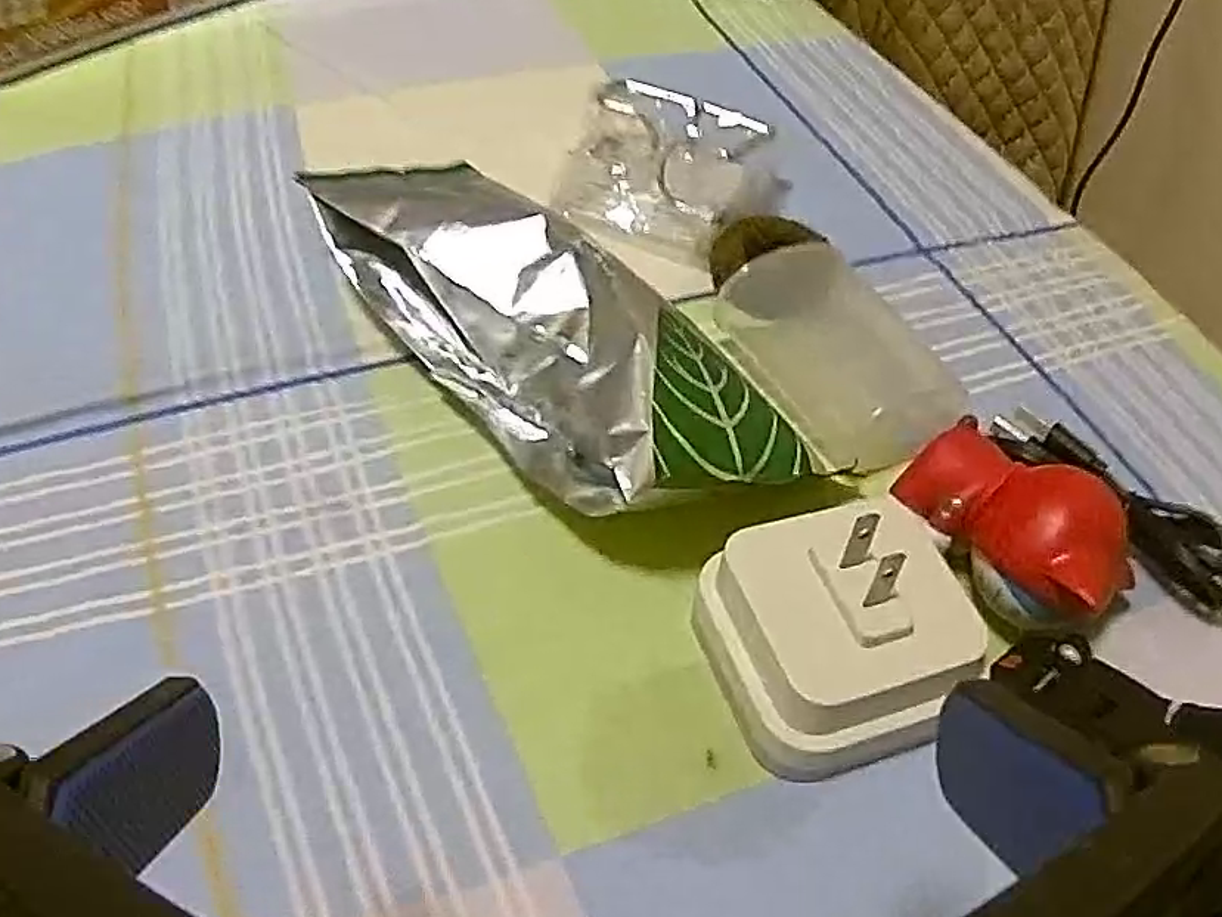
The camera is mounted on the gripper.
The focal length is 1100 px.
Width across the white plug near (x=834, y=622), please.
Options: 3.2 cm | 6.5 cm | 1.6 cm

6.5 cm

